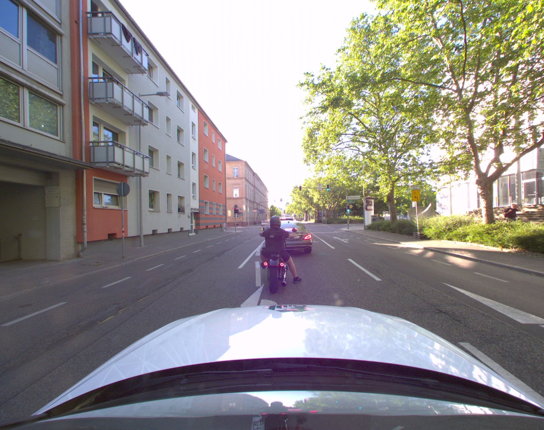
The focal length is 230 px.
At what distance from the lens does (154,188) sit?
50.1 feet

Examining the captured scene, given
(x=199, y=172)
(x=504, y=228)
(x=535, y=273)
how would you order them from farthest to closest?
(x=199, y=172) → (x=504, y=228) → (x=535, y=273)

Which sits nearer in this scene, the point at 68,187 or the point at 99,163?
the point at 68,187

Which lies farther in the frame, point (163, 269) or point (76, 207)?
point (76, 207)

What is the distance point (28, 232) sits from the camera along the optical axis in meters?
9.63

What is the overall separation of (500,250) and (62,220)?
17419 millimetres

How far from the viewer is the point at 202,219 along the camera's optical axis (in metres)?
23.4

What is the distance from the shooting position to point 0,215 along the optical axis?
31.8 ft

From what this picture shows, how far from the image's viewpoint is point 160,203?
1601cm

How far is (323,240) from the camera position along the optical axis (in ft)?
50.3

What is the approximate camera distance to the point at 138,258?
33.6 feet

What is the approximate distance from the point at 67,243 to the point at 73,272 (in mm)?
2643

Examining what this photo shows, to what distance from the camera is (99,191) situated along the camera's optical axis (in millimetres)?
11345

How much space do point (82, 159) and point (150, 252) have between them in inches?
189

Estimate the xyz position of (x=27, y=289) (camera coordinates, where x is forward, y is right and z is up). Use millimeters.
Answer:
(5985, -5948, -1791)

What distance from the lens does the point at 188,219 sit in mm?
20163

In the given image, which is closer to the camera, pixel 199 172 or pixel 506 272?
pixel 506 272

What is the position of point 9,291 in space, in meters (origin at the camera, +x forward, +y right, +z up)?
(5.80, -6.14, -1.78)

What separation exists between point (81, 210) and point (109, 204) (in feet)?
6.97

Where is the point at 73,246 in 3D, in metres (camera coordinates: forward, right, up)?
(9.87, -8.01, -1.26)

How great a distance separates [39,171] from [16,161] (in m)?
1.36

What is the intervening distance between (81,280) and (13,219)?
5787 mm

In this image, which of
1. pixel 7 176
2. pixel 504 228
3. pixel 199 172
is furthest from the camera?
pixel 199 172
